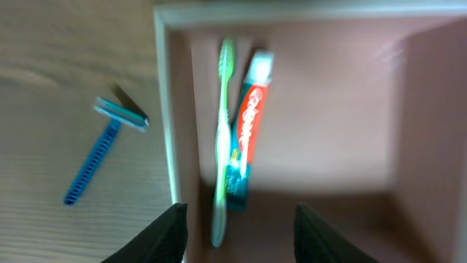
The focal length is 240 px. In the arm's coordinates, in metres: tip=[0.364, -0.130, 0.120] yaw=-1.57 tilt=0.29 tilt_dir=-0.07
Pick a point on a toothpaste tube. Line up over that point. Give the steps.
Toothpaste tube: pixel (245, 127)
Going straight down, the gripper lands at: (231, 150)
Offset right in the image: about 0.011 m
Offset up in the image: about 0.021 m
Image right, in the arm's axes = (cos(yaw), sin(yaw)) = (cos(-1.57), sin(-1.57)) = (0.001, -1.000)
Image up, in the arm's axes = (-sin(yaw), cos(yaw)) = (1.000, 0.001)
Move = offset right * image right + offset up * image up = 0.011 * (0.001, -1.000) + 0.021 * (1.000, 0.001) = (0.021, -0.011) m
New position = tip + move = (0.364, -0.130) + (0.021, -0.011) = (0.385, -0.141) m
Length of the move = sqrt(0.021^2 + (-0.011)^2) = 0.024 m
Lined up already (within 0.02 m)? 0.024 >= 0.02, so no
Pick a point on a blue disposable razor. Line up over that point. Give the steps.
Blue disposable razor: pixel (122, 116)
Going straight down, the gripper lands at: (231, 150)
Offset right in the image: about -0.097 m
Offset up in the image: about 0.027 m
Image right, in the arm's axes = (cos(yaw), sin(yaw)) = (cos(-1.57), sin(-1.57)) = (0.001, -1.000)
Image up, in the arm's axes = (-sin(yaw), cos(yaw)) = (1.000, 0.001)
Move = offset right * image right + offset up * image up = -0.097 * (0.001, -1.000) + 0.027 * (1.000, 0.001) = (0.027, 0.097) m
New position = tip + move = (0.364, -0.130) + (0.027, 0.097) = (0.391, -0.033) m
Length of the move = sqrt(0.027^2 + 0.097^2) = 0.101 m
Lined up already (within 0.02 m)? 0.101 >= 0.02, so no
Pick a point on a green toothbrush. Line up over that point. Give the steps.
Green toothbrush: pixel (228, 53)
Going straight down, the gripper lands at: (231, 150)
Offset right in the image: about -0.003 m
Offset up in the image: about 0.081 m
Image right, in the arm's axes = (cos(yaw), sin(yaw)) = (cos(-1.57), sin(-1.57)) = (0.001, -1.000)
Image up, in the arm's axes = (-sin(yaw), cos(yaw)) = (1.000, 0.001)
Move = offset right * image right + offset up * image up = -0.003 * (0.001, -1.000) + 0.081 * (1.000, 0.001) = (0.081, 0.003) m
New position = tip + move = (0.364, -0.130) + (0.081, 0.003) = (0.445, -0.127) m
Length of the move = sqrt(0.081^2 + 0.003^2) = 0.081 m
Lined up already (within 0.02 m)? 0.081 >= 0.02, so no
